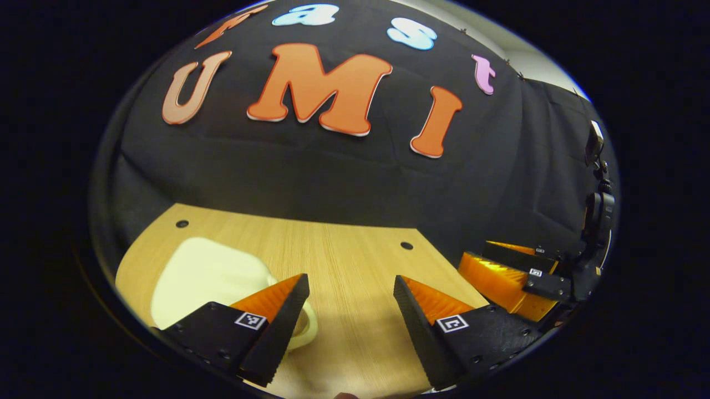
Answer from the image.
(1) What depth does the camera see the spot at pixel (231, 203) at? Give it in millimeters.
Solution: ~556 mm
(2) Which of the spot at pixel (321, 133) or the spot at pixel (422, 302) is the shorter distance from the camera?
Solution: the spot at pixel (422, 302)
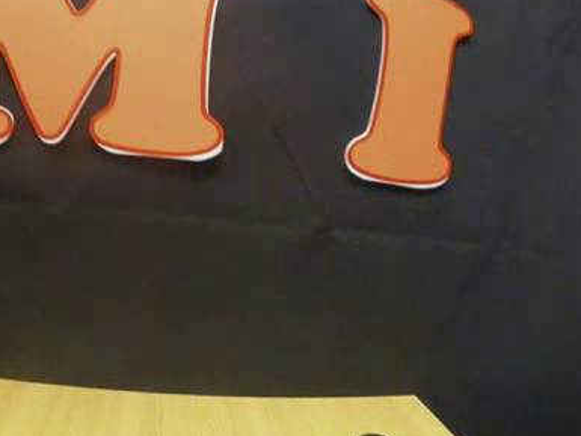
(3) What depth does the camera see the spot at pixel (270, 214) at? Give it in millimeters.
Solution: ~565 mm
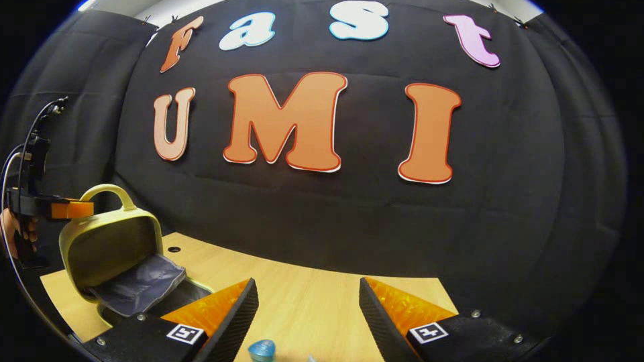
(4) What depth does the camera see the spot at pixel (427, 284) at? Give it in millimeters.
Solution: ~553 mm
